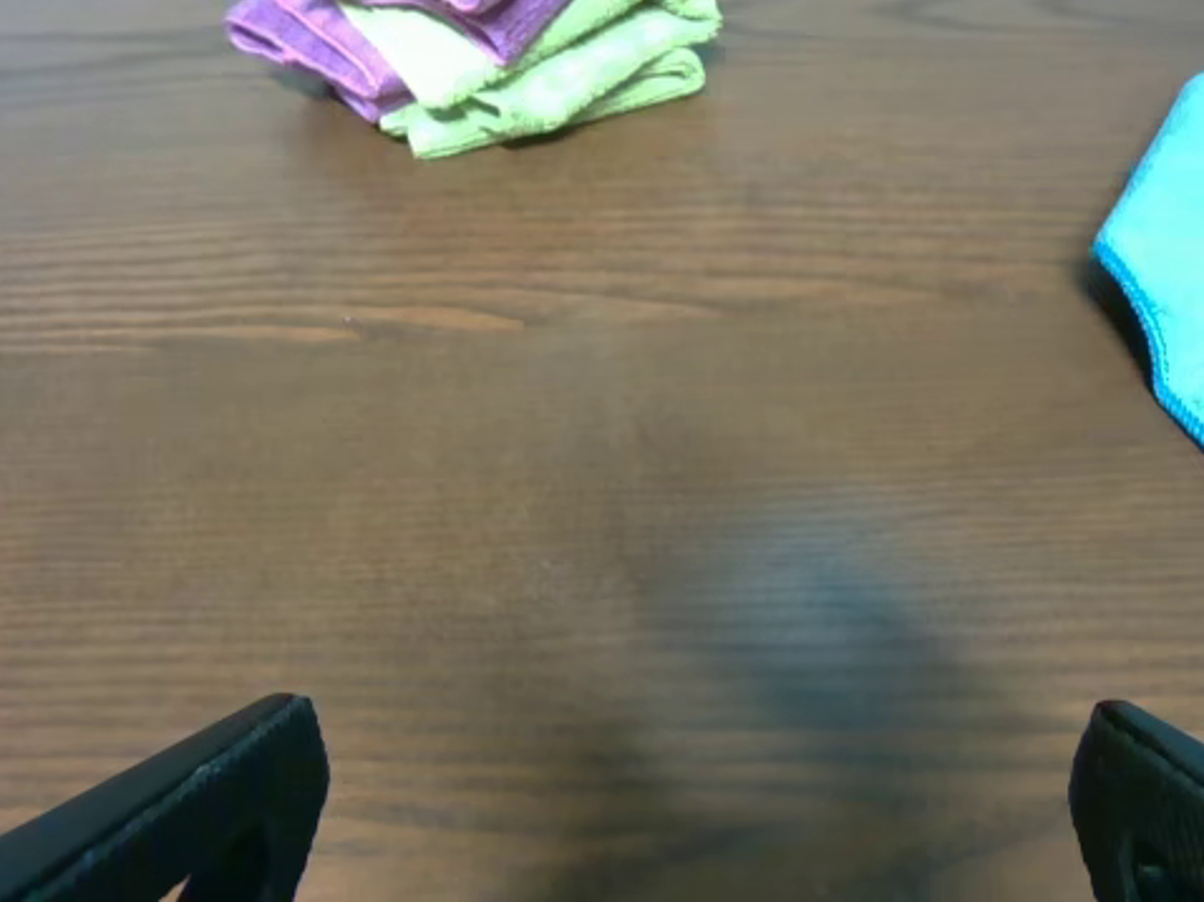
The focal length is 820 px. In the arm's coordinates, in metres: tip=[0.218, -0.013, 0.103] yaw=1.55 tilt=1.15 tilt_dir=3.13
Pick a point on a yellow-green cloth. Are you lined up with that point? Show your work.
Yellow-green cloth: at (510, 112)
Going straight down, the gripper lands: below the image
Gap right in the image ≈ -0.085 m
Gap up in the image ≈ 0.320 m
Image right, in the arm's axes = (cos(yaw), sin(yaw)) = (cos(1.55), sin(1.55)) = (0.021, 1.000)
Image up, in the arm's axes = (-sin(yaw), cos(yaw)) = (-1.000, 0.021)
Move = gap right * image right + gap up * image up = -0.085 * (0.021, 1.000) + 0.320 * (-1.000, 0.021) = (-0.322, -0.078) m
Target = tip + move = (0.218, -0.013) + (-0.322, -0.078) = (-0.104, -0.091) m
Distance to move = sqrt((-0.322)^2 + (-0.078)^2) = 0.331 m
Lined up (within 0.02 m)? 0.331 >= 0.02, so no
